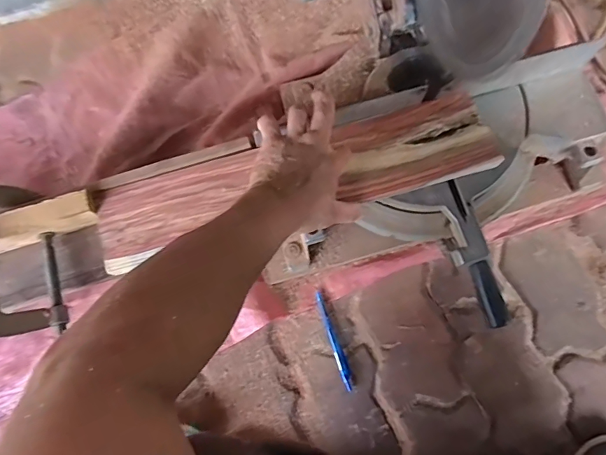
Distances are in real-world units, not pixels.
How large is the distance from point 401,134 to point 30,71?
2.113 ft

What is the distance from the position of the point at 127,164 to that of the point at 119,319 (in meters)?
0.456

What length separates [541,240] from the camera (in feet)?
2.073

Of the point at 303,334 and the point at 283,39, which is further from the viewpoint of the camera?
the point at 283,39

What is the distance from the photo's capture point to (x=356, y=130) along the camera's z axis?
0.524 metres

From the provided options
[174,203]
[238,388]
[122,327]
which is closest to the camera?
[122,327]

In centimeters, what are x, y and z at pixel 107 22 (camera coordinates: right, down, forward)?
(-33.7, -35.4, 72.4)

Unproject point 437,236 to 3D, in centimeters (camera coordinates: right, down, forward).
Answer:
(17.8, 1.2, 55.5)

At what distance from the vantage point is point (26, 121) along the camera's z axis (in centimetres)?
67.3

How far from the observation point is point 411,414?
57.1 centimetres

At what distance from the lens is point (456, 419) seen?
1.863 feet

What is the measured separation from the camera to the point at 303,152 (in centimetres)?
44.2

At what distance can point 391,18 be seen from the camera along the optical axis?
0.523 m

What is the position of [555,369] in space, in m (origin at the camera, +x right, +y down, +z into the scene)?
(0.349, 0.196, 0.582)

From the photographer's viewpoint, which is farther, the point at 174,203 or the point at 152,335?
the point at 174,203

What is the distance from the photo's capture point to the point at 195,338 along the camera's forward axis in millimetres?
256

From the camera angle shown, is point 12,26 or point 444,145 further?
point 12,26

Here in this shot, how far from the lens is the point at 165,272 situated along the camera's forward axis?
261 millimetres

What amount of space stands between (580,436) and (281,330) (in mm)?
424

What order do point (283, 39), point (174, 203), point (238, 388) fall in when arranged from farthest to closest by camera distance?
point (283, 39) → point (238, 388) → point (174, 203)

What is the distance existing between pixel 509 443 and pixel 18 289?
2.164 ft

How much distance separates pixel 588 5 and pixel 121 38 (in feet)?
2.558

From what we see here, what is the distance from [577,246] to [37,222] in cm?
72.5
